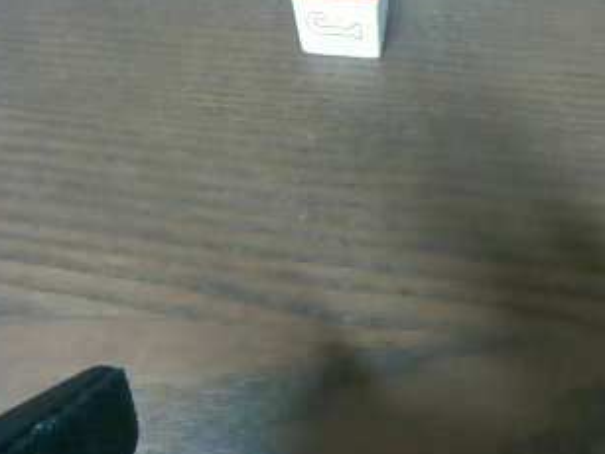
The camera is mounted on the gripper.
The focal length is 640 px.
I need the actual distance from pixel (550, 123) to pixel (6, 383), not the on-screen one. -> 18.5 cm
How far away from the viewer does pixel (517, 212) sit? -> 19.9 cm
Please give distance of pixel (517, 212) from pixel (278, 168). -> 8.0 cm
Now find how far pixel (46, 156) is from pixel (332, 358). -> 12.1 cm
Need depth of pixel (46, 156) from the camera. -> 23.4 cm
Guess how far pixel (332, 358) is from the lens. -> 18.8 cm
How far into the scene is pixel (550, 123), counting from the camera? -> 21.1 cm
